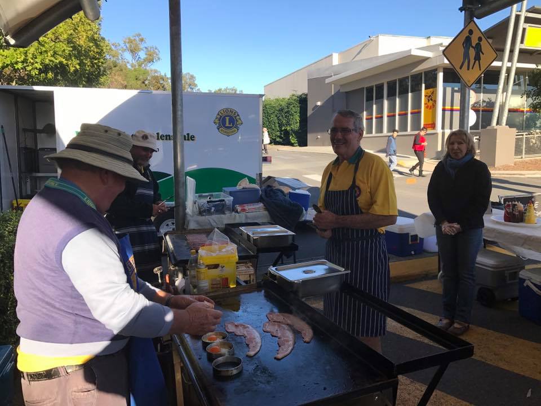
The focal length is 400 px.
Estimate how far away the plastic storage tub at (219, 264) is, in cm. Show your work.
Edge pixels: (216, 244), (216, 289)
True size ≈ 30.9 cm
Apparent size = 289 - 244 = 45 px
Depth = focal length × true size / apparent size = 400 × 30.9 / 45 = 274.7 cm
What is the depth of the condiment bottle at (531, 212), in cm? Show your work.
Edge pixels: (531, 199), (530, 224)
True size ≈ 26.4 cm
Apparent size = √((531 - 530)² + (224 - 199)²) = 25 px
Depth = focal length × true size / apparent size = 400 × 26.4 / 25 = 422.4 cm
